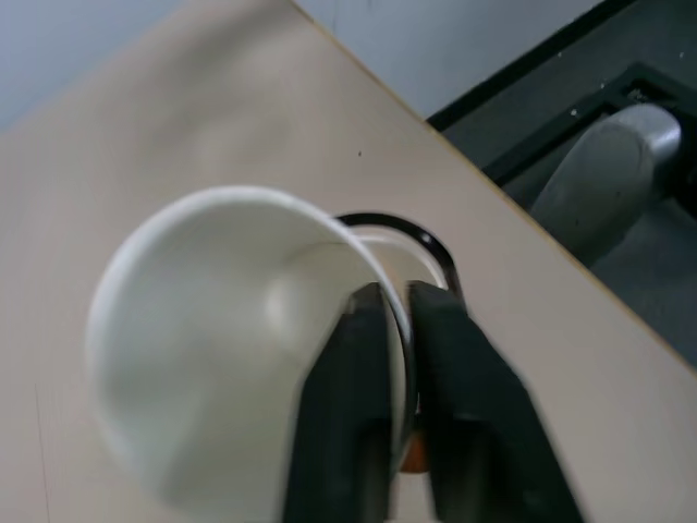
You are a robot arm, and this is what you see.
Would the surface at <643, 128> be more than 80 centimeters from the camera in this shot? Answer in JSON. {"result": false}
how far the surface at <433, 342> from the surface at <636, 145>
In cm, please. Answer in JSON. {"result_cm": 42.3}
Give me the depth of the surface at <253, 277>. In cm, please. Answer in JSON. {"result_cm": 12.8}
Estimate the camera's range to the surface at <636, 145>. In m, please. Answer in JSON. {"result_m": 0.389}
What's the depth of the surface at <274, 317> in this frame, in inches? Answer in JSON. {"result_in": 5.4}
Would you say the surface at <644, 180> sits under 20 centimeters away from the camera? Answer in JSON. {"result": false}
